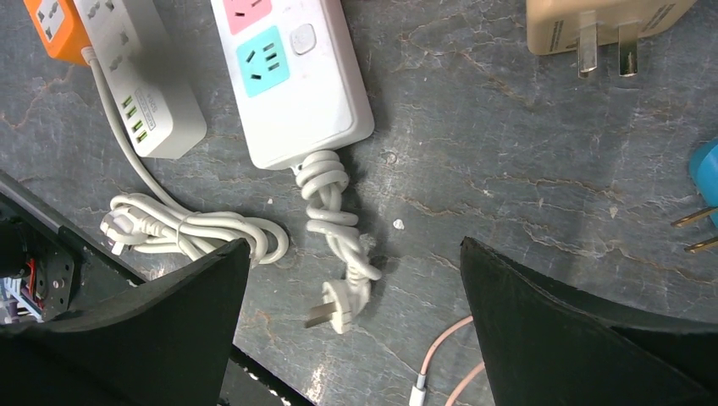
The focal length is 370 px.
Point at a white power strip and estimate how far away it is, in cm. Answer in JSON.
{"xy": [162, 120], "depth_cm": 26.2}
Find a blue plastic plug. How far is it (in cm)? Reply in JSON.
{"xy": [704, 161], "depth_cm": 15.1}
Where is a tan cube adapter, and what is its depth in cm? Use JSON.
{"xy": [569, 24], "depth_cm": 14.4}
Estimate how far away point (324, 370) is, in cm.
25.7
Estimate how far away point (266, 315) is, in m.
0.276
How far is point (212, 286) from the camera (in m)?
0.113
